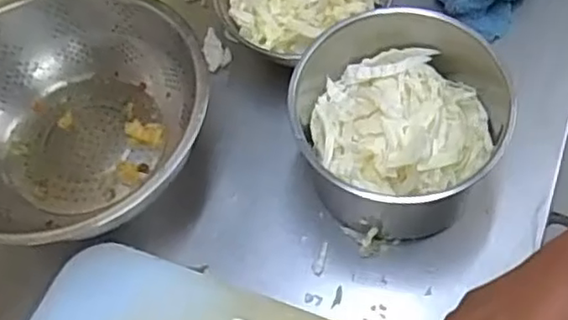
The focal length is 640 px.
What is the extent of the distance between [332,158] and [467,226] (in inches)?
5.36

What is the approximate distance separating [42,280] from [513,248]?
40.1cm

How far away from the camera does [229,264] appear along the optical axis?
57.2 cm

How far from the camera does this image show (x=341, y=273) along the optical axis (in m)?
0.557

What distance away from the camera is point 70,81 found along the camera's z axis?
637 millimetres

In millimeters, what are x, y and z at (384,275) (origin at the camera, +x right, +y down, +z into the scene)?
(89, 99, 553)

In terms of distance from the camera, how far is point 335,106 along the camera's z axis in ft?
1.842

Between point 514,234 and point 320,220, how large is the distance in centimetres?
17.4

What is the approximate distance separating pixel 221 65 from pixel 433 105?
0.245 m

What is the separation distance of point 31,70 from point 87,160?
102mm

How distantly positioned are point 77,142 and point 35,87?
0.067 m

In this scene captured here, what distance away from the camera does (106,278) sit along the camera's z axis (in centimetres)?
54.9

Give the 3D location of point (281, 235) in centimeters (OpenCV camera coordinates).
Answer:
(0.1, 6.6, 57.8)

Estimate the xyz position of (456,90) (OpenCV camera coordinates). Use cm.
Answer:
(15.5, -6.2, 55.2)

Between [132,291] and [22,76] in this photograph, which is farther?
[22,76]

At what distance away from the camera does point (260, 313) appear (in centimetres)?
52.3

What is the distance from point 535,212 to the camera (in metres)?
0.554

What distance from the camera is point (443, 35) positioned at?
567mm

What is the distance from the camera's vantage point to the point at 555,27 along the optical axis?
2.139 ft
